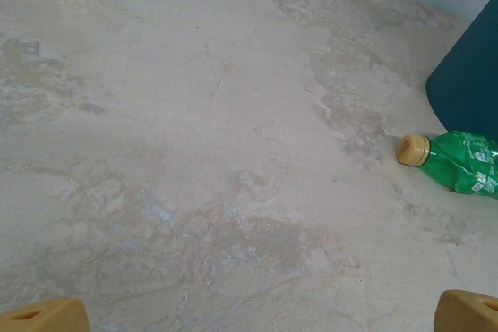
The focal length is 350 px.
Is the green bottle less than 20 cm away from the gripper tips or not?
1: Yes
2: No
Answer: 2
